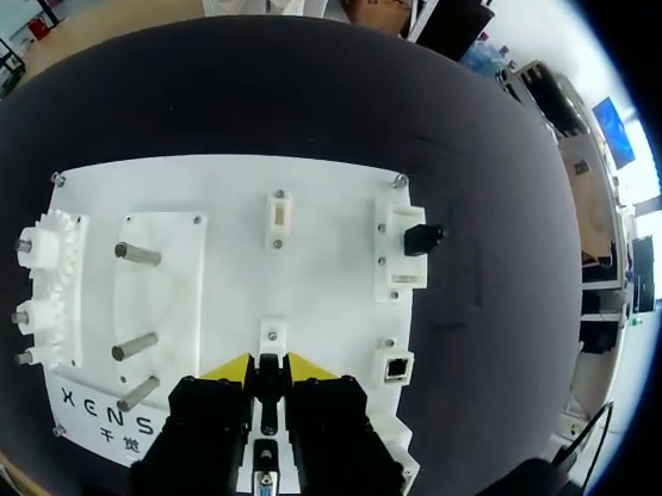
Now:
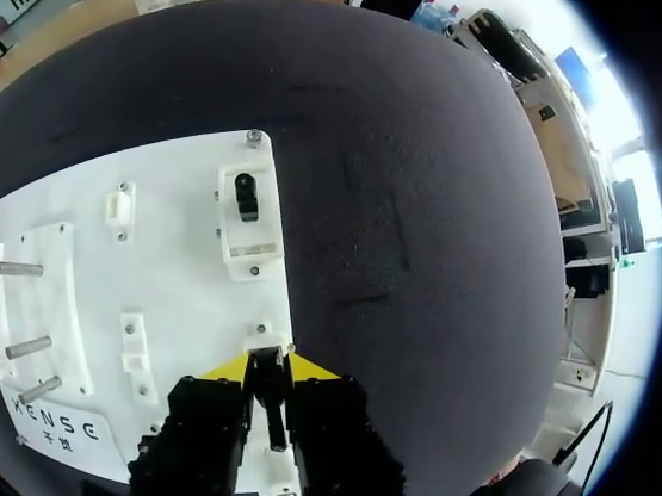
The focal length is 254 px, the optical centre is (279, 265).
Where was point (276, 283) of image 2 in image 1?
[406, 307]
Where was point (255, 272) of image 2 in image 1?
[395, 296]
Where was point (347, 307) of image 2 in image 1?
[442, 331]
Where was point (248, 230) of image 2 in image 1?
[406, 263]
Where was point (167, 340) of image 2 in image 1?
[307, 348]
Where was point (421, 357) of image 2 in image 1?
[478, 378]
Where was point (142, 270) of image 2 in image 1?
[293, 279]
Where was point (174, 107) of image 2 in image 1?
[320, 128]
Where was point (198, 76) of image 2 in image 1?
[339, 103]
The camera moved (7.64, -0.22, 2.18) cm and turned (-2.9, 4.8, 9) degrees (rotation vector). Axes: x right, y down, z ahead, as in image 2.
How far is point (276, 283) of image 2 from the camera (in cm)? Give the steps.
In image 1: (406, 307)
Lens distortion: too large to triangulate
Depth ≈ 14.0 cm
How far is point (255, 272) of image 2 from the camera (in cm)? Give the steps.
In image 1: (395, 296)
Lens distortion: too large to triangulate
Depth ≈ 13.6 cm
